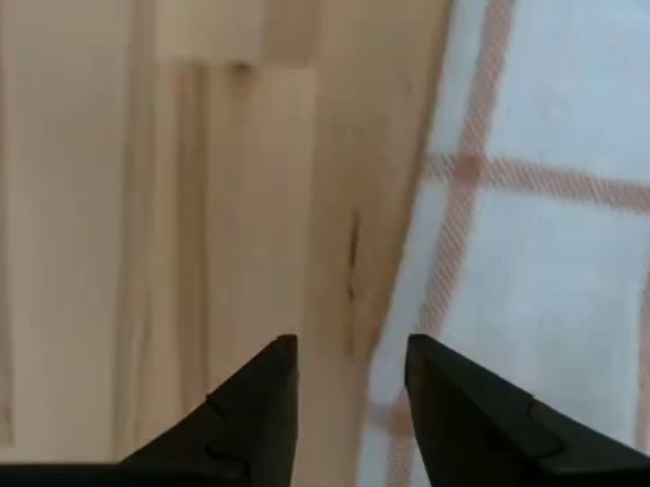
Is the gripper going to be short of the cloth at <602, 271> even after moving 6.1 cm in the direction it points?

nope

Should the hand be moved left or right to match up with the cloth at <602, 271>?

right

